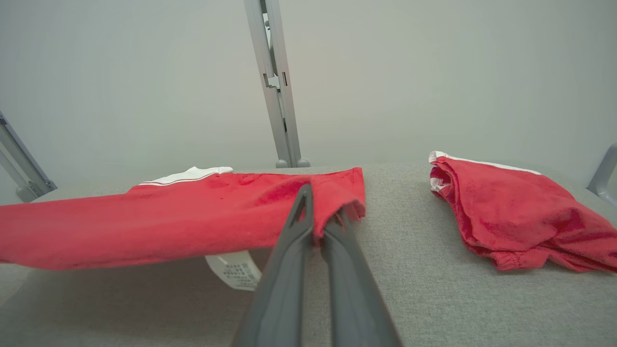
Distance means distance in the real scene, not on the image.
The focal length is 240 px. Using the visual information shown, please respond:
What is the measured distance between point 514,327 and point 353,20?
62.7 centimetres

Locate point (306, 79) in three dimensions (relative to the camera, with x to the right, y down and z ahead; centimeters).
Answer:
(-0.5, -25.4, 64.2)

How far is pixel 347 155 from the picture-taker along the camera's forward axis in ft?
2.424

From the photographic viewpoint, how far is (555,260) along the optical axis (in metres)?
0.212

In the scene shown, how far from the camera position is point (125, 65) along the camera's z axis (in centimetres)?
65.8

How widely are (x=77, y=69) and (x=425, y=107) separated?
3.313 ft

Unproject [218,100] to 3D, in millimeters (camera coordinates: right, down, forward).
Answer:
(-263, -215, 690)

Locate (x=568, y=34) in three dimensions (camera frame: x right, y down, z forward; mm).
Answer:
(622, -337, 530)

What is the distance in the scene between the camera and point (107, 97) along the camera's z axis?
70.9cm

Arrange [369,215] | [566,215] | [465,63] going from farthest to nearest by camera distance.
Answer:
1. [465,63]
2. [369,215]
3. [566,215]

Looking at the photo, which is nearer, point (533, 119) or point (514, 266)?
point (514, 266)

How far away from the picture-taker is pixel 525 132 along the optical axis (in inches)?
25.76

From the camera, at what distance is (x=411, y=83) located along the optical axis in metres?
0.621

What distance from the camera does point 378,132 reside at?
0.695m

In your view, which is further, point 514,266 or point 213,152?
point 213,152

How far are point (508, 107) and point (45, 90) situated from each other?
4.519 ft

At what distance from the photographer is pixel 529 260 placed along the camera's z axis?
208 mm

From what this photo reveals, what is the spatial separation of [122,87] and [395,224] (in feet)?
2.746

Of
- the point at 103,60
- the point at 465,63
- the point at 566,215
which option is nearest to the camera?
the point at 566,215

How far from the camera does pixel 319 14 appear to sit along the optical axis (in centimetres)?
56.6

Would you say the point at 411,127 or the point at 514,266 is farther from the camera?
the point at 411,127

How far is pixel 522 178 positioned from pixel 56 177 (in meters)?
1.396

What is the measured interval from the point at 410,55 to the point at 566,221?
1.679 feet
